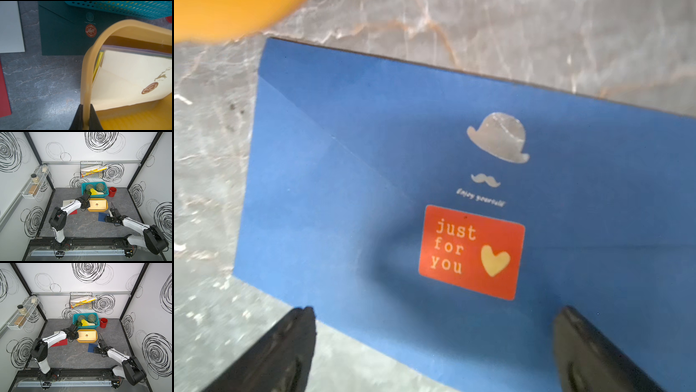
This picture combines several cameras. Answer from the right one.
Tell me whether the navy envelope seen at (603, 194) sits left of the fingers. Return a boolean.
False
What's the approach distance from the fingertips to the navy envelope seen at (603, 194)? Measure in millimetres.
Along the tool axis, the navy envelope seen at (603, 194) sits beyond the tool tip by 16mm.
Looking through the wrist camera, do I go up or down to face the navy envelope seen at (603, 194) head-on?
To point right at the navy envelope seen at (603, 194), the image-frame shift for the gripper is up.
